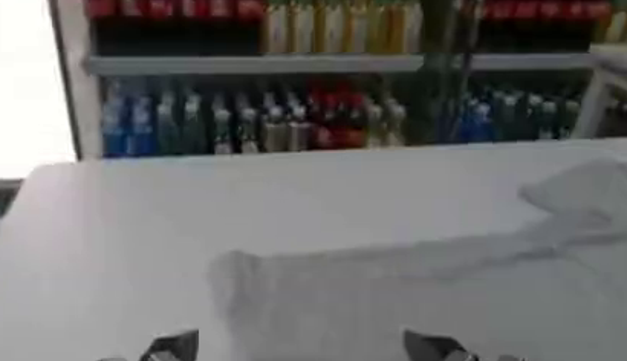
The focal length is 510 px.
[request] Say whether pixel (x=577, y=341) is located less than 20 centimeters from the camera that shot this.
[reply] nope
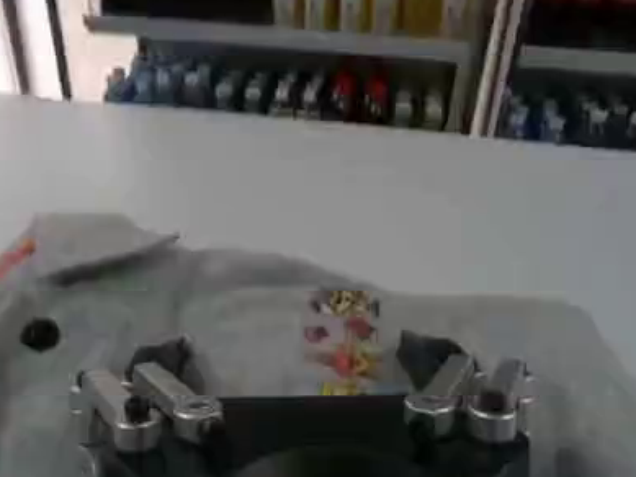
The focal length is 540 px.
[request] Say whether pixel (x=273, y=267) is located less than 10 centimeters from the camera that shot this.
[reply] nope
